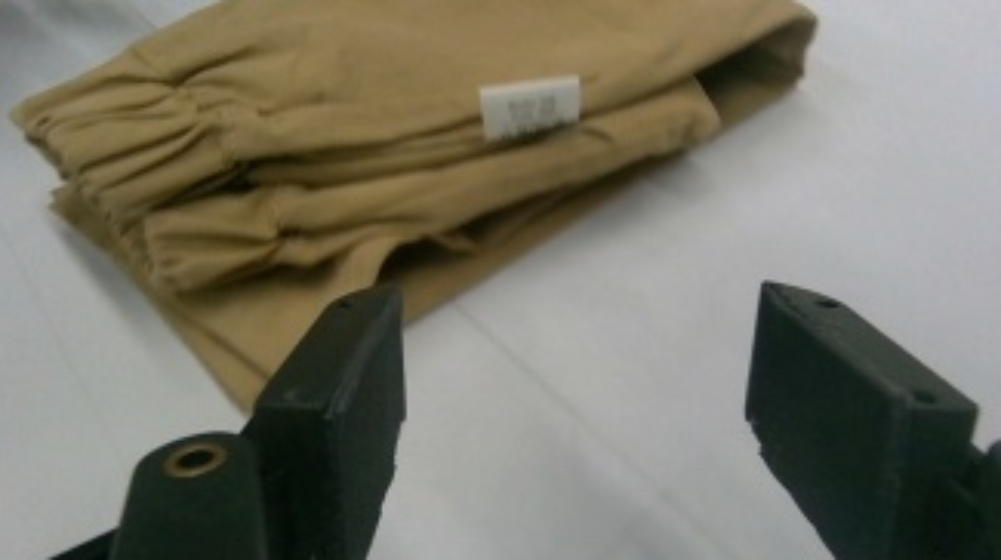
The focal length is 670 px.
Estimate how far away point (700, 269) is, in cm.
18.5
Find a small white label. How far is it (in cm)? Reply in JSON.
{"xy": [534, 109], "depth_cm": 18.7}
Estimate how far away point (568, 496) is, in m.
0.15
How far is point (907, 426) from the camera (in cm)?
6.9
